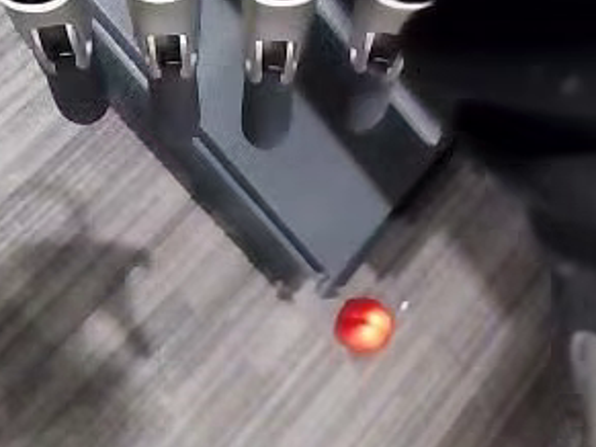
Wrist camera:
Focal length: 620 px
depth of the spot at pixel 484,429 = 737 millimetres.
the red ball at pixel 363,327 depth estimate = 617 millimetres.
the spot at pixel 261,419 depth from viewpoint = 620 millimetres.
nearer of the spot at pixel 525,380 and the spot at pixel 89,50 = The spot at pixel 89,50.
true distance the red ball at pixel 363,327 to the spot at pixel 179,380 = 189 millimetres.
depth to the spot at pixel 64,386 = 545 millimetres.
